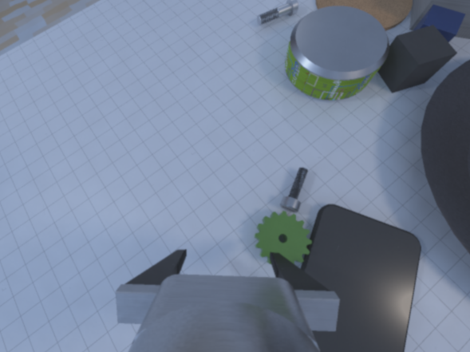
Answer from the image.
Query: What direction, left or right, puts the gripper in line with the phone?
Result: right
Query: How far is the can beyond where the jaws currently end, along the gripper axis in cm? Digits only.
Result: 7.1
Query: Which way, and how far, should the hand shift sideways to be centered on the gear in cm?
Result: right by 4.6
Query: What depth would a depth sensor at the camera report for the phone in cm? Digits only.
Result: 15.4
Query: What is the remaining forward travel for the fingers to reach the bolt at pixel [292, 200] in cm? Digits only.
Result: 3.2
